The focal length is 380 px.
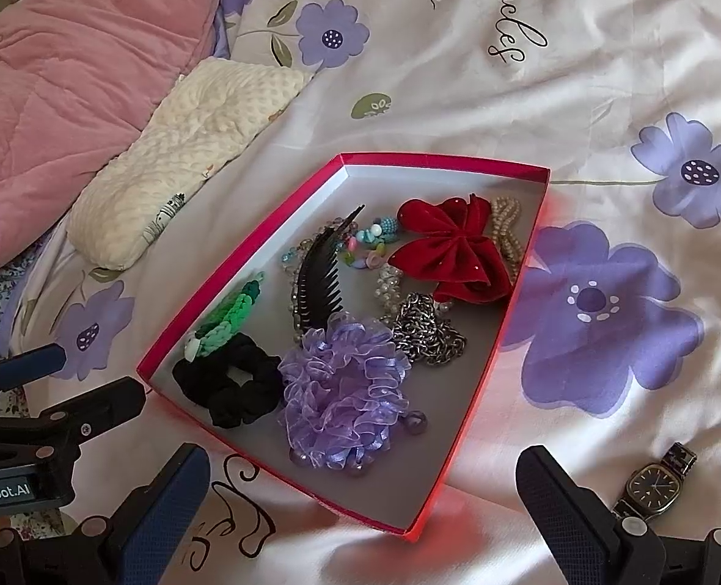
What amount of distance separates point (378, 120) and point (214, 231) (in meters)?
0.234

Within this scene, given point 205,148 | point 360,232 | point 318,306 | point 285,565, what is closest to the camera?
point 285,565

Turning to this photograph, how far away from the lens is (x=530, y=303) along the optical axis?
221 millimetres

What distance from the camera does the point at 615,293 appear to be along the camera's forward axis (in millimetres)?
209

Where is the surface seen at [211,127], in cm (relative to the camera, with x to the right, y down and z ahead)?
(-23.2, -26.7, 52.3)

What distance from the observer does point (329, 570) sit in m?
0.140

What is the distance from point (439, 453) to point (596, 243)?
0.196 meters

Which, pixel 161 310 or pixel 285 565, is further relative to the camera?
pixel 161 310

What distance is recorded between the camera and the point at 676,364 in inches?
6.43

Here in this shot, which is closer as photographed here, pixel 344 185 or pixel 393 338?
pixel 393 338

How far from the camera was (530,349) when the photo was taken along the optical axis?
20.0 centimetres

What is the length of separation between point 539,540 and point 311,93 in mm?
600

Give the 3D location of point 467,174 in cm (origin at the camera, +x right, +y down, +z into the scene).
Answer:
(9.5, -10.7, 31.9)

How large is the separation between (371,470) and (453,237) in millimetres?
156

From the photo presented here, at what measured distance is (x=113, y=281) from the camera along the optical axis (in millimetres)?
402

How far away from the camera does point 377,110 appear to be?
0.448m

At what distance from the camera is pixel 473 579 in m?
0.118
